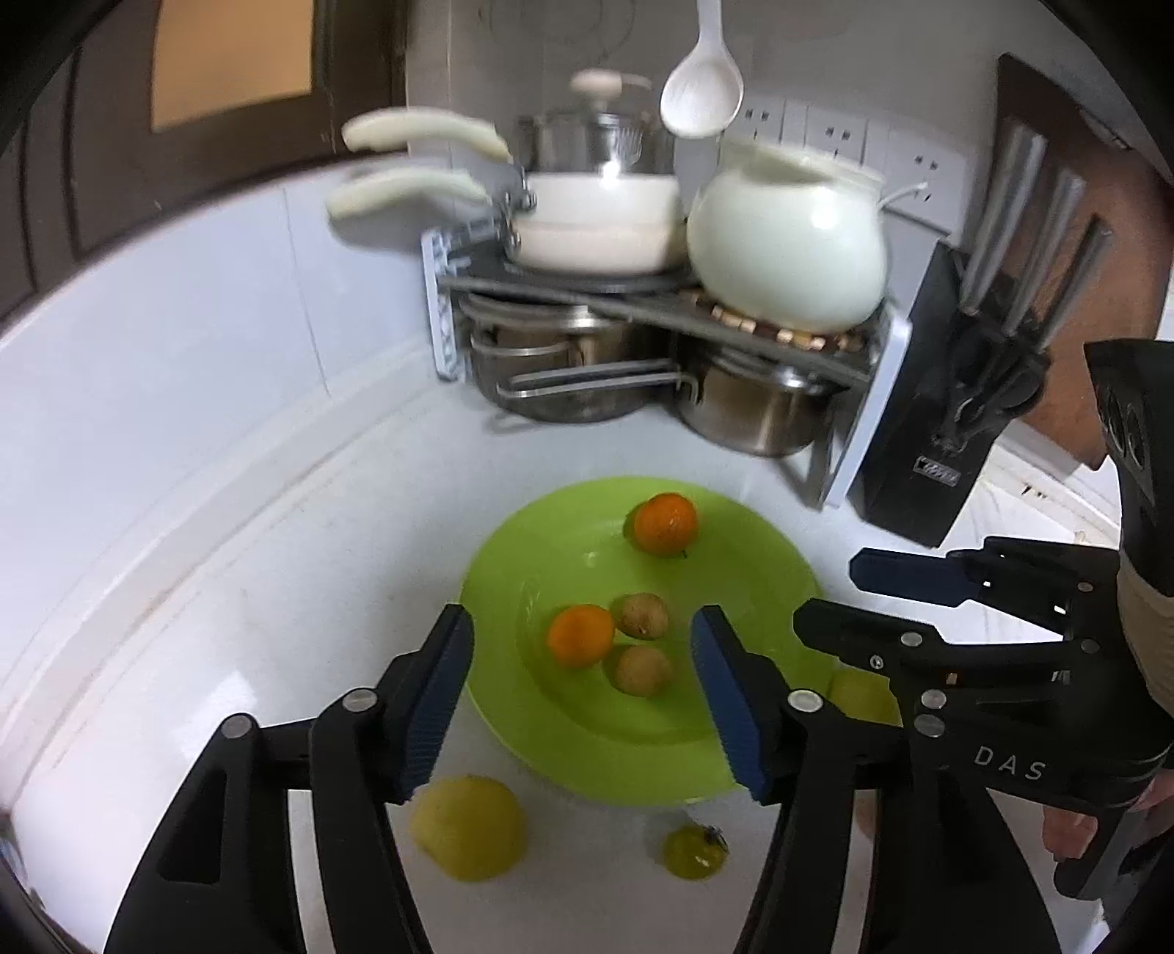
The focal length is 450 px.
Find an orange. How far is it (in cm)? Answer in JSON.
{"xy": [580, 634], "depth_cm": 21.9}
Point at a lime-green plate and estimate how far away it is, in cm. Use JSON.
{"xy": [613, 746], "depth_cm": 19.4}
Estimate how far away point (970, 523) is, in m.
0.323
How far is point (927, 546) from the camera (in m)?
0.300
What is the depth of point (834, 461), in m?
0.337
